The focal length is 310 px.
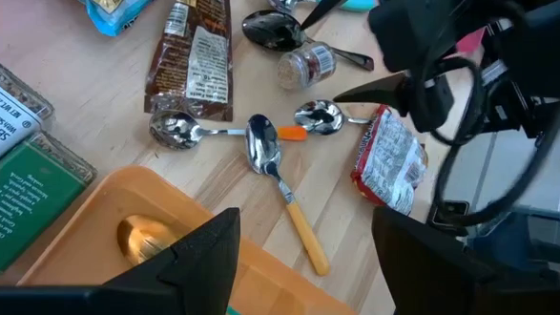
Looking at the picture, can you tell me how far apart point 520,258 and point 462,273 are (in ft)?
5.95

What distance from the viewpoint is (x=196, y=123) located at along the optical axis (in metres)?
0.26

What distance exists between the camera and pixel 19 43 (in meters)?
0.21

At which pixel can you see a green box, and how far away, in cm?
(20, 197), 17.2 cm

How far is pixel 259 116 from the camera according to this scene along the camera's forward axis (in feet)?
0.96

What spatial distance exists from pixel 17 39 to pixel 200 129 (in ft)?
0.45

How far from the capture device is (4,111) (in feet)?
0.56

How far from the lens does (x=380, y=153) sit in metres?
0.38

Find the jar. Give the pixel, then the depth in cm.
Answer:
(304, 64), 31.2 cm

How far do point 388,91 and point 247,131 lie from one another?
135 mm

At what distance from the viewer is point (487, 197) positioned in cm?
255.6

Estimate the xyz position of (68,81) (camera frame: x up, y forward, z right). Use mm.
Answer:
(56, 226, -155)

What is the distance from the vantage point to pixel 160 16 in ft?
0.88

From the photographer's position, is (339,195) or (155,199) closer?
(155,199)

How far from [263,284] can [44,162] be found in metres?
0.21

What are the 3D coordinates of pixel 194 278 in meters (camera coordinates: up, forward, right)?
(-0.025, 0.064, -0.018)

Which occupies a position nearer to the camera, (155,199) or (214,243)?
(214,243)

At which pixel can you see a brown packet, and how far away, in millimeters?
[194,61], 273 millimeters

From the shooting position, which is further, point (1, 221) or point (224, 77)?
point (224, 77)

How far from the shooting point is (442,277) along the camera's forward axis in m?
0.07
